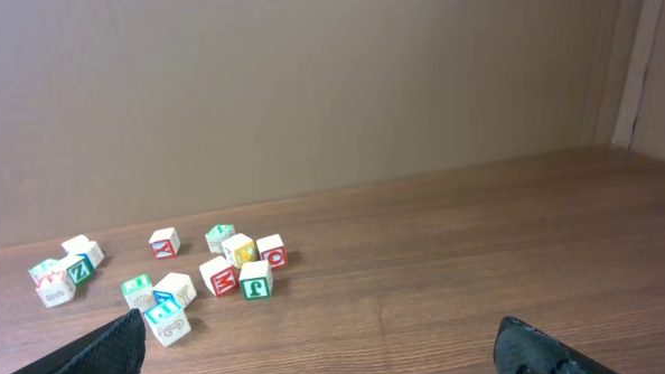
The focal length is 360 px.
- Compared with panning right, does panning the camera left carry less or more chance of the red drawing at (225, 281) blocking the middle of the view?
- More
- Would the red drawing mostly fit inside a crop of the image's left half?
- Yes
